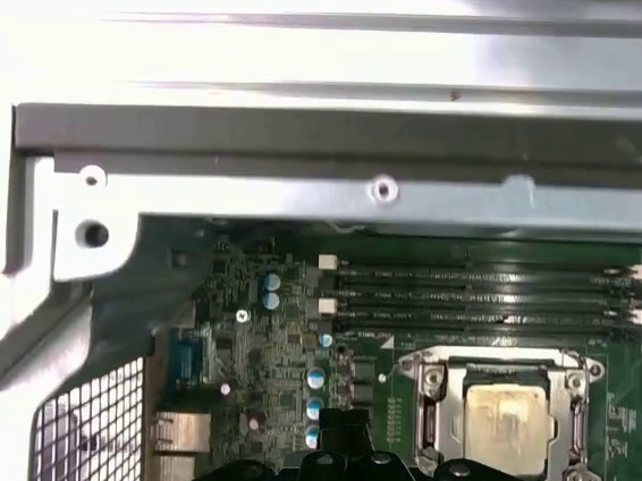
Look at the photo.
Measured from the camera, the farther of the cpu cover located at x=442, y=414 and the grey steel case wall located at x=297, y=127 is the cpu cover.
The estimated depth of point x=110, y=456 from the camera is 156 mm.
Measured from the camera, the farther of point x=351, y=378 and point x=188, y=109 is point x=351, y=378.
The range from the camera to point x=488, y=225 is 78 mm.
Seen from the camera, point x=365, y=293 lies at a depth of 222 mm.
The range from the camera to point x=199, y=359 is 219 mm.
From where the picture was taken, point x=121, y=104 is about 77 mm away.
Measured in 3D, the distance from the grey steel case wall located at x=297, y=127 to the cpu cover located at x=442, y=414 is 183 mm.
